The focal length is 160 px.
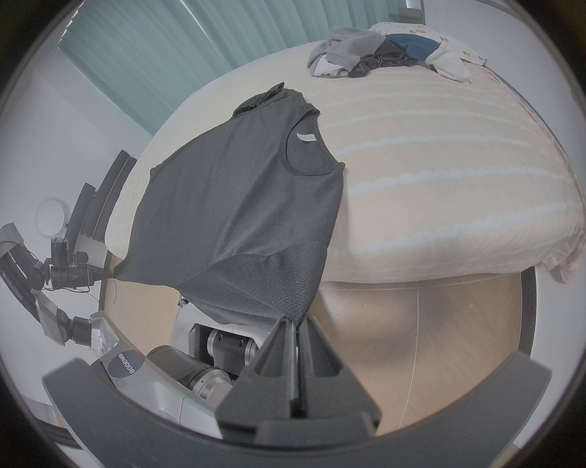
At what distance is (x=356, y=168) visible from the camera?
19.9 cm

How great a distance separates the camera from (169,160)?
419 millimetres

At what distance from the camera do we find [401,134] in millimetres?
194

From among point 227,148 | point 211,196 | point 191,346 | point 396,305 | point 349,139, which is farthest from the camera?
point 396,305

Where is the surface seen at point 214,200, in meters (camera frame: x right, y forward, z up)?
(-0.135, 0.255, 0.057)

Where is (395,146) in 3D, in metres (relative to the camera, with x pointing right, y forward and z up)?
(0.152, 0.191, 0.130)

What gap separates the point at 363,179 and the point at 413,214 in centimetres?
7.5

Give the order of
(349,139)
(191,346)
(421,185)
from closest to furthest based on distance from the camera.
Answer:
(421,185)
(349,139)
(191,346)

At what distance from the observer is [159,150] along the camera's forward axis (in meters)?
0.569

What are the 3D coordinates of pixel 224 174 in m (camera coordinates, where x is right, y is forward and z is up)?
(-0.129, 0.275, 0.112)

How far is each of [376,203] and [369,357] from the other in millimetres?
539

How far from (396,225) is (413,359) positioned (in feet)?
1.831

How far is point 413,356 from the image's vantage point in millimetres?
365

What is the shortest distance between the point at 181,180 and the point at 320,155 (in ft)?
1.104

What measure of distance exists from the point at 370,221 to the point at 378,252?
0.037 metres

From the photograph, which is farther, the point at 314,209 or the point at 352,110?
the point at 352,110

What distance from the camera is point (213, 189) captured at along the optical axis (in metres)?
0.268

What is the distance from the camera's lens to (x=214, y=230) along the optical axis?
0.234m

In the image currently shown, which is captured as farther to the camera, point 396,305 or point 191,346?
point 396,305

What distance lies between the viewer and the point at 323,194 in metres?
0.198

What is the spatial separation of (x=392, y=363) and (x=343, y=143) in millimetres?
649

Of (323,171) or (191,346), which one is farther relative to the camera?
(191,346)

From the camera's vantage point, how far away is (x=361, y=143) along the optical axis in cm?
21.2
